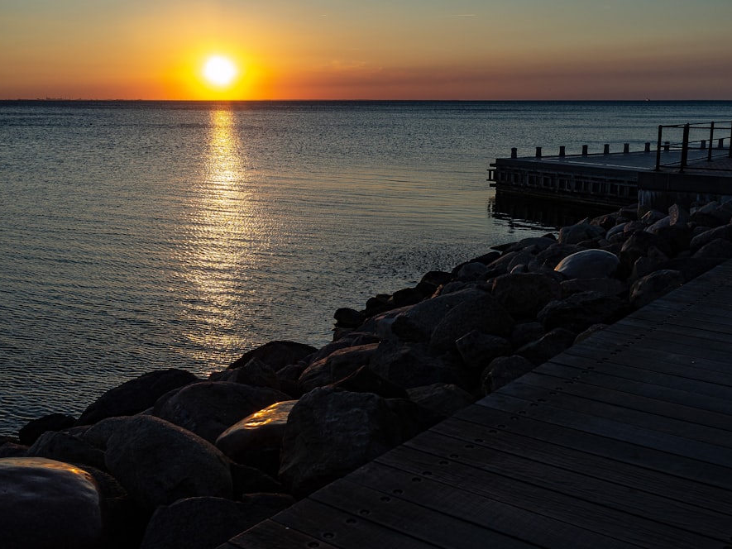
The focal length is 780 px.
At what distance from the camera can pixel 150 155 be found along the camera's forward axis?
169 ft

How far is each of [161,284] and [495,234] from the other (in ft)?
32.2

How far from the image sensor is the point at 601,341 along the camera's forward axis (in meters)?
4.69

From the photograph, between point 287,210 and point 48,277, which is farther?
point 287,210

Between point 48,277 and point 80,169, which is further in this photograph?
point 80,169

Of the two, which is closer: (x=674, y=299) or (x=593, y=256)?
(x=674, y=299)

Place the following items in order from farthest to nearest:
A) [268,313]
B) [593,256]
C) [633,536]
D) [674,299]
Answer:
[268,313], [593,256], [674,299], [633,536]

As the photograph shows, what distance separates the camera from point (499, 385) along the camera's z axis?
522cm

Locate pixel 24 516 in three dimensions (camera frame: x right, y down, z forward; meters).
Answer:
(-1.46, 1.03, 3.34)

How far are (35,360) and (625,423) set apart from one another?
943 centimetres

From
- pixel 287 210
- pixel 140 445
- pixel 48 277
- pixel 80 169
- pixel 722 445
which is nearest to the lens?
pixel 722 445

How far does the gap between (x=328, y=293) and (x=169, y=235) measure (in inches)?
300

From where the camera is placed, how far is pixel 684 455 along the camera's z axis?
3081 mm

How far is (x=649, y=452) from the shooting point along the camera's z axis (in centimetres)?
311

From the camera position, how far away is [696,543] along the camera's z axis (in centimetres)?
243

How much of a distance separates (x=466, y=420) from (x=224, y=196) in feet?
85.5

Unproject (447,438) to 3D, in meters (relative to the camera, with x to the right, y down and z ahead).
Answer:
(0.34, 0.68, 3.22)

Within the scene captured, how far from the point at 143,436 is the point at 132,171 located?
121 ft

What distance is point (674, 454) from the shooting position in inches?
122

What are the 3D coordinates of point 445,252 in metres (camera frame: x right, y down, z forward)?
(1.87, -0.52, 18.26)

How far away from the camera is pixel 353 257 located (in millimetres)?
17369

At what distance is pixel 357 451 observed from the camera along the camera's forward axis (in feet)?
12.2

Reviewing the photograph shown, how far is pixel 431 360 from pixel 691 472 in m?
3.12
